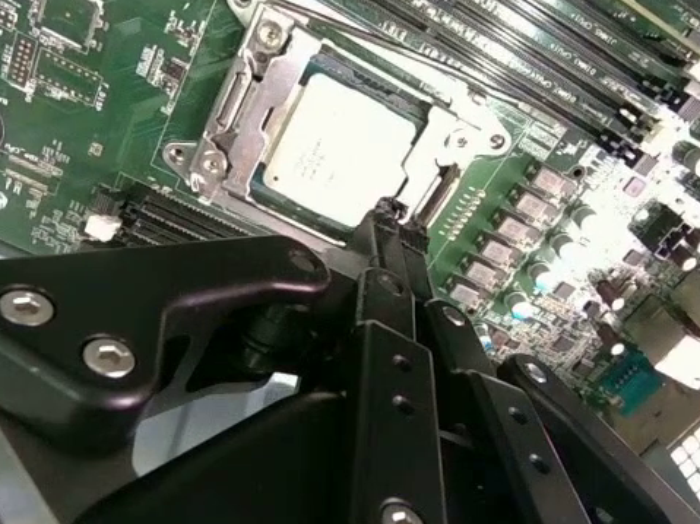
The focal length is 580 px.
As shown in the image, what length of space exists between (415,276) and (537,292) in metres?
0.104

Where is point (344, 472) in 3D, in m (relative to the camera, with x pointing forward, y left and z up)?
(0.070, 0.001, -0.026)

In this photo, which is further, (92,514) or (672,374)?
(672,374)

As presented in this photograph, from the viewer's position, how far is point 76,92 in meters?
0.189

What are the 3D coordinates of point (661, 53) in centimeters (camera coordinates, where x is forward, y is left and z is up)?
(18.1, -9.7, 6.5)

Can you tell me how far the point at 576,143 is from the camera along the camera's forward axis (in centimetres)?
19.9

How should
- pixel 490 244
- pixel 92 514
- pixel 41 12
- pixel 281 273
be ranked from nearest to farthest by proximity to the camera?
pixel 92 514
pixel 281 273
pixel 41 12
pixel 490 244

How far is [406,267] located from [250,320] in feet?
0.164

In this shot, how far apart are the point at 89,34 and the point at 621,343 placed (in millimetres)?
220

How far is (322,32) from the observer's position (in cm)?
17.8

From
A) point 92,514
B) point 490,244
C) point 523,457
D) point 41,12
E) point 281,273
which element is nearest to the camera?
point 92,514

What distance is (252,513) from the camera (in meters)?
0.064

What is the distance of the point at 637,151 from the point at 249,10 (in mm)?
128

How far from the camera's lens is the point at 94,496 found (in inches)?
2.51

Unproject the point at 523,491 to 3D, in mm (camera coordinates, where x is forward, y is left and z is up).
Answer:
(76, -23, -31)

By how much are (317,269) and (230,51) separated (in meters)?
0.104

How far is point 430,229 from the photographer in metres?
0.214

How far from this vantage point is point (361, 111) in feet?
0.609

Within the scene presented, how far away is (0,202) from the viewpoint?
0.204m

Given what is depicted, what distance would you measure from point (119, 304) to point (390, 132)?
129 mm

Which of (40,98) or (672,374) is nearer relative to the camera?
(40,98)

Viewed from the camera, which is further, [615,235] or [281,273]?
[615,235]

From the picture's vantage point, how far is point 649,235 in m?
0.214
